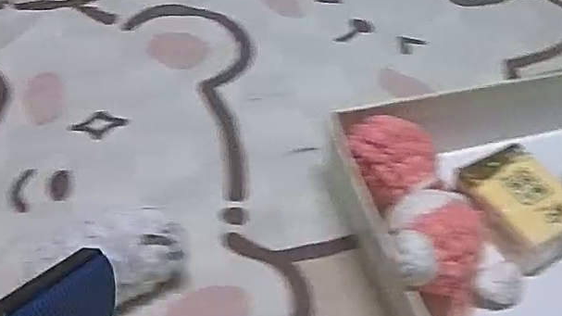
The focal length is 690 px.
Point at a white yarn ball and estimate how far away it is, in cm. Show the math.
Location: (413, 248)
Edge pixels: (409, 230), (421, 287)
Apparent size = √((421 - 409)² + (287 - 230)²) = 58 px
Physical size ≈ 2.6 cm
Distance = focal length × physical size / apparent size = 690 × 2.6 / 58 = 30.9 cm
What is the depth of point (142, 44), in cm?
49.6
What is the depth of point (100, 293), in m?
0.130
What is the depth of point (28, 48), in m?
0.469
